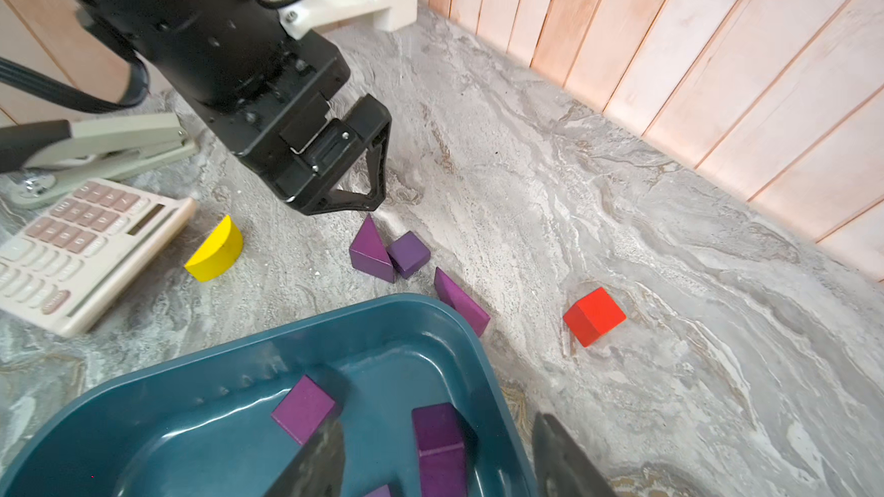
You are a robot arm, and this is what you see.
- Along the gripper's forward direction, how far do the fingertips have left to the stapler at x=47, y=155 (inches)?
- 9.4 in from the fingertips.
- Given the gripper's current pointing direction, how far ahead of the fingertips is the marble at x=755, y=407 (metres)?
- Something like 0.127 m.
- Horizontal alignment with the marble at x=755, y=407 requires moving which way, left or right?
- It's right for the marble at x=755, y=407.
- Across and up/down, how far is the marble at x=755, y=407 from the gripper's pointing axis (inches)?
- Aligning the claw with the marble at x=755, y=407 in the gripper frame takes 9.9 in to the right and 5.7 in down.
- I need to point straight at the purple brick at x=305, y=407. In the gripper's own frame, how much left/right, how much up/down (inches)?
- Go 3.5 in to the left and 3.9 in down.
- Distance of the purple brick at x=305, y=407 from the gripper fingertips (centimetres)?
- That's about 15.9 cm.
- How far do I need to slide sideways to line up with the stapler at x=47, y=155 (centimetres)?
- 36.0 cm to the left or so.
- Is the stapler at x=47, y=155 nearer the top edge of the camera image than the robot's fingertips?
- Yes.
